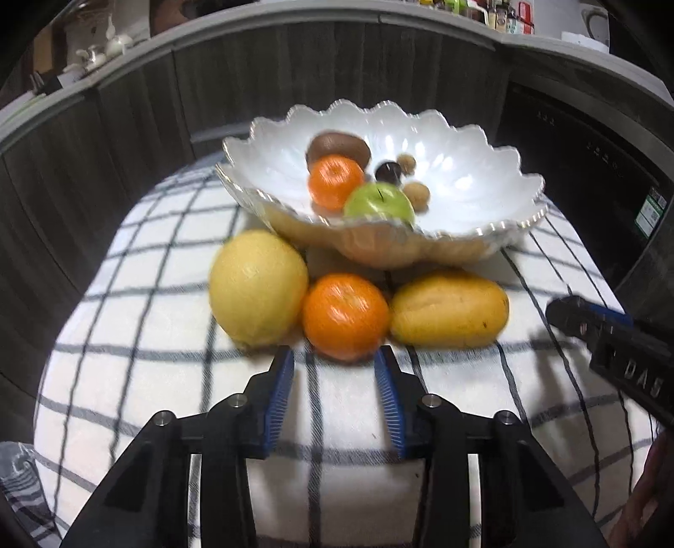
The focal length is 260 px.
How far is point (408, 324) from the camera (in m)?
0.132
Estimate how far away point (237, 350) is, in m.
0.142
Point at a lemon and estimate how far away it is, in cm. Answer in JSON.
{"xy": [258, 288], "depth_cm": 11.3}
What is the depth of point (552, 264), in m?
0.190
